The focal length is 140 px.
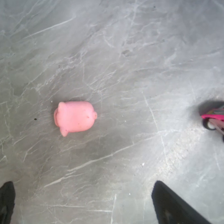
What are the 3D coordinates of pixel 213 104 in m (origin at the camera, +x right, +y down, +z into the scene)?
(0.092, -0.007, 0.153)

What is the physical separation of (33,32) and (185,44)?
0.535 feet

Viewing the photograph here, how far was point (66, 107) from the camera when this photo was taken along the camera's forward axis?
0.134 meters

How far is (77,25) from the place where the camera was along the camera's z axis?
0.488 feet

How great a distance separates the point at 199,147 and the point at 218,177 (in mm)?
32

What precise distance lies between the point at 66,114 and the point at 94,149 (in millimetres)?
53

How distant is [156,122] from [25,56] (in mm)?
167

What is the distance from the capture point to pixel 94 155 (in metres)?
0.162

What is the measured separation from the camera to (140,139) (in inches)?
6.23

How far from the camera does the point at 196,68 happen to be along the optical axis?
0.493 ft

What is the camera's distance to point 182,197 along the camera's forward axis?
0.534 feet

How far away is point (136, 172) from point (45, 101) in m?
0.129

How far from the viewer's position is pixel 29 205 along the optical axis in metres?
0.171

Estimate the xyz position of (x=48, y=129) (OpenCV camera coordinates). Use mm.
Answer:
(-78, 20, 161)

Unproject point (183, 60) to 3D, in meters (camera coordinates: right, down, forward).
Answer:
(0.066, -0.046, 0.150)

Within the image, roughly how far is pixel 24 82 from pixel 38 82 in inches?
0.76

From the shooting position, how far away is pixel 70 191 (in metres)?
0.167

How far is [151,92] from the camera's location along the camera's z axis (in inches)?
6.04

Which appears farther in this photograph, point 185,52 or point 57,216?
point 57,216
